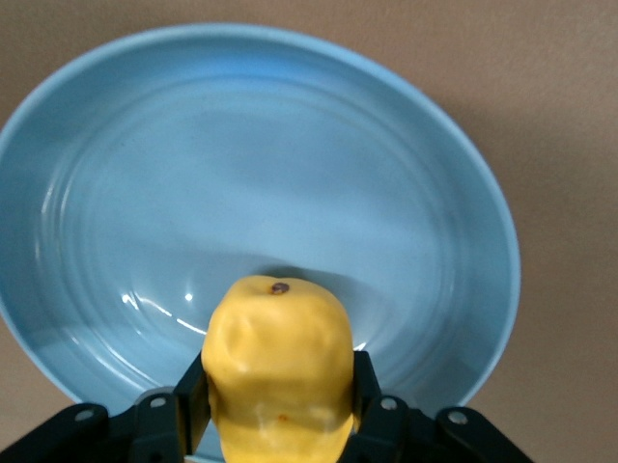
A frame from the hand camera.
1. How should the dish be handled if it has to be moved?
Hold it securely by the rim and keep it level so that nothing slides off.
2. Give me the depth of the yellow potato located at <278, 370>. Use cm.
about 12.3 cm
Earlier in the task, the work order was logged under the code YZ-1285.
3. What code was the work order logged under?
YZ-1285
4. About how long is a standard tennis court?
A standard tennis court is about 23.8 metres long.
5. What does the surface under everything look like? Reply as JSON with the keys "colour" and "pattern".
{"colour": "brown", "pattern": "plain"}
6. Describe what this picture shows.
A black gripper holds a yellow, potato-like object over a round blue plate on a brown surface.
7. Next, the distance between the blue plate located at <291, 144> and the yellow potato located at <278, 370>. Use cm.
about 7.7 cm
